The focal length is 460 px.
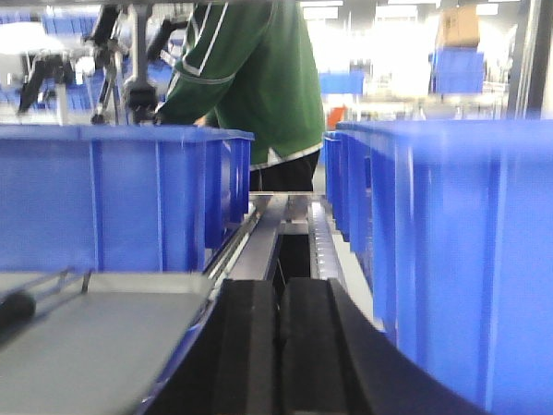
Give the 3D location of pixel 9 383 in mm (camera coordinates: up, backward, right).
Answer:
(-108, -290, -164)

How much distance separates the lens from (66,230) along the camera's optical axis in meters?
0.476

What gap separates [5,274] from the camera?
0.480 metres

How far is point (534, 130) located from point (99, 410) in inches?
10.44

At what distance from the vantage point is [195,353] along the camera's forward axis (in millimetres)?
87

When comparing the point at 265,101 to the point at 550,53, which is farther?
the point at 265,101

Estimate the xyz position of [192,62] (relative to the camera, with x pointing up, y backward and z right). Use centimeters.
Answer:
(32.9, -103.1, -19.0)

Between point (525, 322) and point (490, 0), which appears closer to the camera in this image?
point (525, 322)

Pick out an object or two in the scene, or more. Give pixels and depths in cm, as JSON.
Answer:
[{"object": "blue bin wall", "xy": [474, 261], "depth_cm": 22.6}]

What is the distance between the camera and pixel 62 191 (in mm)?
469

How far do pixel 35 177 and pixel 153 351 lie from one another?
0.248 metres

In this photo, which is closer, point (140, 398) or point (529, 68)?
point (140, 398)

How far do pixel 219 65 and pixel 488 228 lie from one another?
36.16 inches

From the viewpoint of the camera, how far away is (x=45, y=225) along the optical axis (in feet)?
1.566

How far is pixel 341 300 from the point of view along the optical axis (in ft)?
0.341

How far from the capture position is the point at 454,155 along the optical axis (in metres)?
0.209

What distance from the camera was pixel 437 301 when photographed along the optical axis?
23.3cm

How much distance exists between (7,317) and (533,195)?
1.104ft
